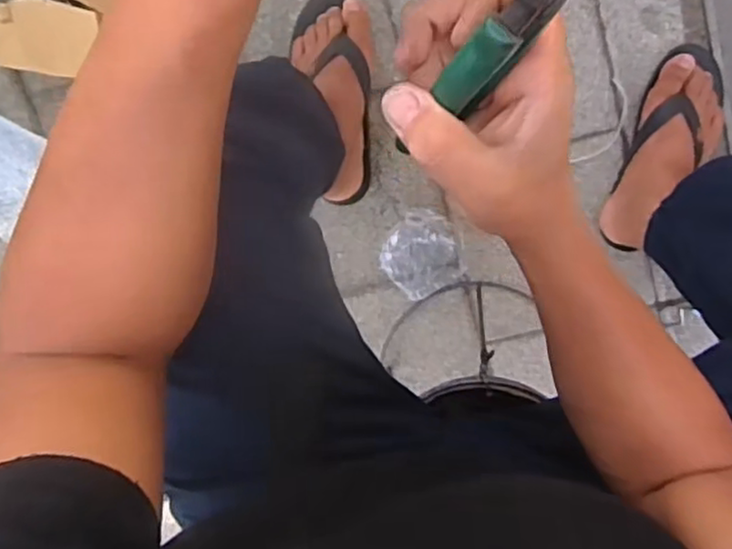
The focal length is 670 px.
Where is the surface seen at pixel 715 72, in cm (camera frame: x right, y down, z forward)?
(44.2, -25.5, 80.6)

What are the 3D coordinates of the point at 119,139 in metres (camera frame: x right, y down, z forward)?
(-0.108, -0.060, 0.307)

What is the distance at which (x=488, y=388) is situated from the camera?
68.3 centimetres

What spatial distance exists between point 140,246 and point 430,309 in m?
0.650

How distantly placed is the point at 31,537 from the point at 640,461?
1.073 feet

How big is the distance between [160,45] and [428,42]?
0.119m

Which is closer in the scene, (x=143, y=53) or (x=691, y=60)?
(x=143, y=53)

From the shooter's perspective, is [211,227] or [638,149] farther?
[638,149]

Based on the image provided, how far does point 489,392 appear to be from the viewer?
681 millimetres

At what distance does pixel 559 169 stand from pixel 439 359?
0.670 metres

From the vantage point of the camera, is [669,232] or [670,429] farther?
[669,232]

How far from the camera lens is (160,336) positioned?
0.357 m

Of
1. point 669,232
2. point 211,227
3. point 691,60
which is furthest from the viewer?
point 691,60

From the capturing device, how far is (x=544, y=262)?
37.2 centimetres

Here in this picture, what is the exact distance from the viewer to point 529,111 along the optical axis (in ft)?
0.986

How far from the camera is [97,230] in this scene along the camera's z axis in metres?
0.315

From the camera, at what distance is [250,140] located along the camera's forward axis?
0.492 m

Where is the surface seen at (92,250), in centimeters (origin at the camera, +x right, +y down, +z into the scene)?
(-12.3, -1.1, 31.9)

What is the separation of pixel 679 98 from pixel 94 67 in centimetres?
69.0

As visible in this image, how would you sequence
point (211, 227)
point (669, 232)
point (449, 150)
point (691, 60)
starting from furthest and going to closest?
point (691, 60)
point (669, 232)
point (211, 227)
point (449, 150)

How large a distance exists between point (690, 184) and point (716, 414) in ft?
1.171

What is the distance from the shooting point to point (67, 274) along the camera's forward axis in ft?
1.063

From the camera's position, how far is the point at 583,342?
40.1cm
